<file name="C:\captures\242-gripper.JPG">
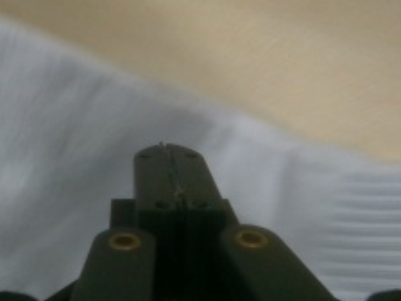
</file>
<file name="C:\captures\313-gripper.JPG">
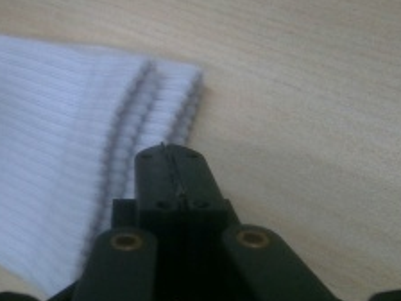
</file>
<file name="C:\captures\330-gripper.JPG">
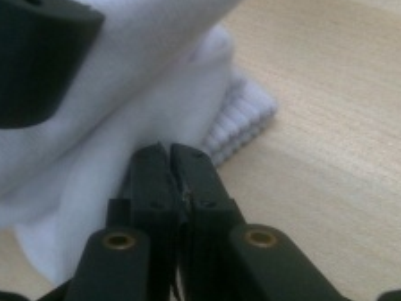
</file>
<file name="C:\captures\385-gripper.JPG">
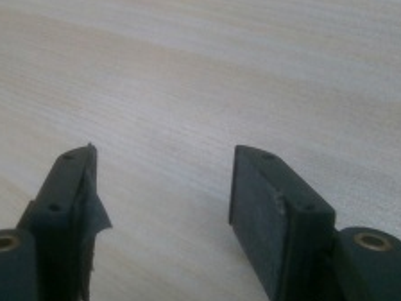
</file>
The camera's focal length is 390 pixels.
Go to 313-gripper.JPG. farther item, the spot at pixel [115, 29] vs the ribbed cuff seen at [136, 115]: spot at pixel [115, 29]
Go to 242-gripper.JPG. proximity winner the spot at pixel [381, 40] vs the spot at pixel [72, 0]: spot at pixel [381, 40]
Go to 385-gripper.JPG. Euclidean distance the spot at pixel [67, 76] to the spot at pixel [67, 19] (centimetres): 3.5
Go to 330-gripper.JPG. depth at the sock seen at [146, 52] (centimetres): 7.3
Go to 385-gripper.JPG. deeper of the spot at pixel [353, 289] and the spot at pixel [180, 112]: spot at pixel [180, 112]
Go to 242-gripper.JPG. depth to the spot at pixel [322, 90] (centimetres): 15.1
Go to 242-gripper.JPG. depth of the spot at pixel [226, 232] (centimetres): 7.2
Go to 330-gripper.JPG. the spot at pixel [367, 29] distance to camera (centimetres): 12.4
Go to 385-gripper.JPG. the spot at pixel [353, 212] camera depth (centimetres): 12.7
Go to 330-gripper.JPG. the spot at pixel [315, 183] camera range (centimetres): 11.7
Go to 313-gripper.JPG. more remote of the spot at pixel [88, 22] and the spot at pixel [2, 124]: spot at pixel [88, 22]
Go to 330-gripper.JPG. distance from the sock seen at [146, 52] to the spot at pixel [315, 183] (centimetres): 6.7
